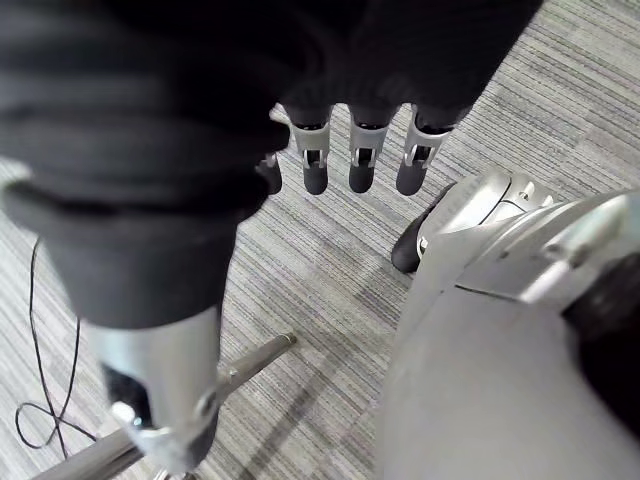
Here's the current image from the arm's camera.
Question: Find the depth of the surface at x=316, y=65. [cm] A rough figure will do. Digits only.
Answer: 6

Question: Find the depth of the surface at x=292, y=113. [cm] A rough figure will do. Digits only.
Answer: 12

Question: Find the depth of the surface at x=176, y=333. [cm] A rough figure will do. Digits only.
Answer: 8

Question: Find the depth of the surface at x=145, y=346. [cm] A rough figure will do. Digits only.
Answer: 8

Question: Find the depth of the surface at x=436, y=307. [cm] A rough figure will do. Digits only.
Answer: 16

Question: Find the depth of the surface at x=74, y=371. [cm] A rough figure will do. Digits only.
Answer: 77

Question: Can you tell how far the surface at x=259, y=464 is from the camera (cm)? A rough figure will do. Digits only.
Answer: 65

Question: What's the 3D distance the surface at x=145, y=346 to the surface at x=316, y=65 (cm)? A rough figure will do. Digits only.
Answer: 8

